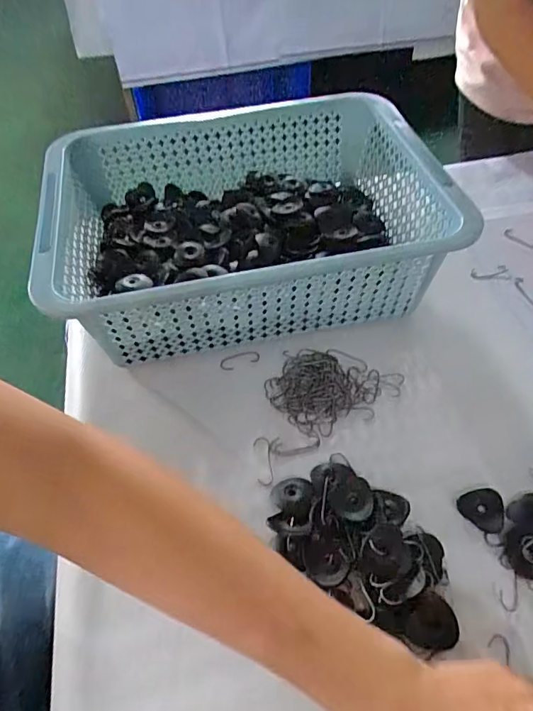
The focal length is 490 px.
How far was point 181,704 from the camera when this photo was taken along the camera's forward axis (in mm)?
325

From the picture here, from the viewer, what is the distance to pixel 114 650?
1.135ft

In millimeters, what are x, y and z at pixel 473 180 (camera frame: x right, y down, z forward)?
(286, -241, 680)

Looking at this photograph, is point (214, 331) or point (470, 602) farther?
point (214, 331)

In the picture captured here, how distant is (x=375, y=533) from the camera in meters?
0.365

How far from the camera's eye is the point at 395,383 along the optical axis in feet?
1.538

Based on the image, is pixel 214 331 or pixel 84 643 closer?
pixel 84 643

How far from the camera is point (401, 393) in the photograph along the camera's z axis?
0.464 meters

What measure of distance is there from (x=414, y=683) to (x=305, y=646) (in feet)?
0.186

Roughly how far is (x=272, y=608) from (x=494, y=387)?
317 mm

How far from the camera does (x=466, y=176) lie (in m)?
0.687

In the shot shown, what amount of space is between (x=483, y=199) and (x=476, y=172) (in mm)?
82

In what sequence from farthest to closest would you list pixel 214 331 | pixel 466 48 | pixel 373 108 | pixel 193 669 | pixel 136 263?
pixel 466 48 > pixel 373 108 > pixel 136 263 > pixel 214 331 > pixel 193 669

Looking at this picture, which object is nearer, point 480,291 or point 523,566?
point 523,566

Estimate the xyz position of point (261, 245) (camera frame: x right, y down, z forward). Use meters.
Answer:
(-0.006, -0.118, 0.526)

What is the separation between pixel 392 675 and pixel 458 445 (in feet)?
0.739

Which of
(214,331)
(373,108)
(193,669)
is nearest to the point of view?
(193,669)

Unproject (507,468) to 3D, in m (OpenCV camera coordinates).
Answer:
(0.201, 0.095, 0.412)

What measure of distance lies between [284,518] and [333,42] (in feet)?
7.155

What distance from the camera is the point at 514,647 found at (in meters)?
0.331

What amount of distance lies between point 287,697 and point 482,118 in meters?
0.802

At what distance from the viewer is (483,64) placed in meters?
0.667

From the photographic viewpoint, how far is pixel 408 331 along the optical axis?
50.4 centimetres
